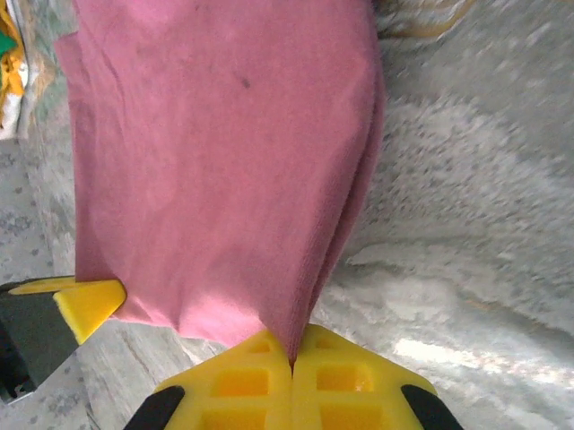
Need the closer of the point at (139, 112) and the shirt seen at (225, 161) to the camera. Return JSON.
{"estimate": "shirt seen at (225, 161)"}
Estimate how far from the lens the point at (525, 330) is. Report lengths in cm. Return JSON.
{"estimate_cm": 9.0}
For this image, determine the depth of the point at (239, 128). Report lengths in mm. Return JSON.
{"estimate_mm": 141}
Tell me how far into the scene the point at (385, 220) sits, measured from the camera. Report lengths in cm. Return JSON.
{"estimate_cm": 11.2}
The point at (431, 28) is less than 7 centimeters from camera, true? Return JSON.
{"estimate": false}
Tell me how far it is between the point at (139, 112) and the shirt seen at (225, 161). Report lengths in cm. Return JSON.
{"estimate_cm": 7.9}
